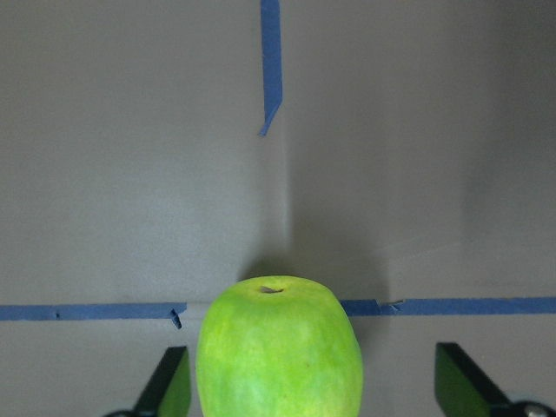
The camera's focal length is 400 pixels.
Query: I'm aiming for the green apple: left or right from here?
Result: It's left for the green apple.
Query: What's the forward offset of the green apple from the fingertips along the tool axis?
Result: 5 millimetres from the fingertips.
